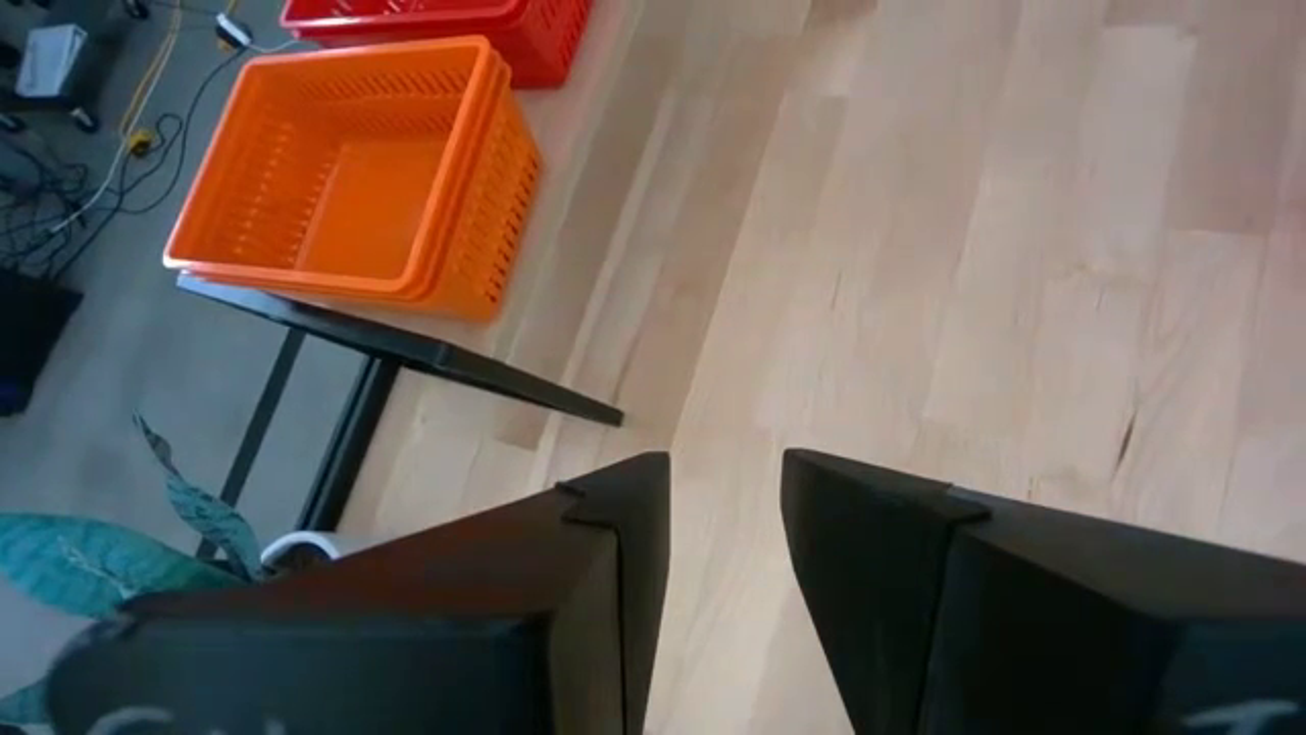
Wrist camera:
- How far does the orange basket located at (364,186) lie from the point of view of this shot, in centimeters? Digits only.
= 33.9
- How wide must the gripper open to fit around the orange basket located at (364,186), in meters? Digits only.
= 0.153
